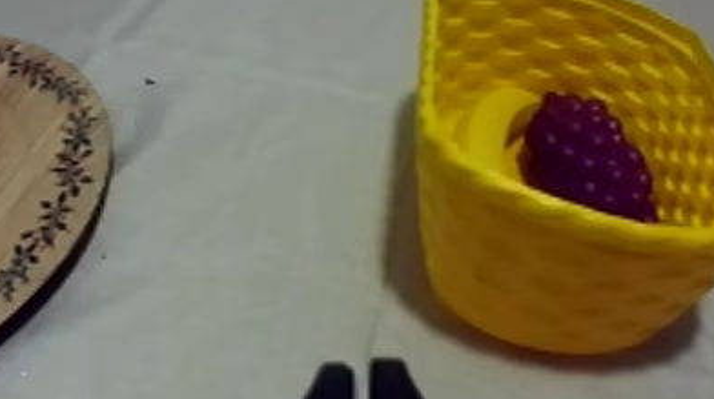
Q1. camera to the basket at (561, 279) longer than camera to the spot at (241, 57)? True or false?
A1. false

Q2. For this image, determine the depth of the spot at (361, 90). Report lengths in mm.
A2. Around 472mm.

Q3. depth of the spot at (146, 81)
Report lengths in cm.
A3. Roughly 44.8cm.

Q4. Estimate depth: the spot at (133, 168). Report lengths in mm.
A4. 389mm.

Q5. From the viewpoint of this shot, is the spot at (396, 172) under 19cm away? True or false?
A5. false

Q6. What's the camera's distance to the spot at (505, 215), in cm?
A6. Depth: 26.5cm.

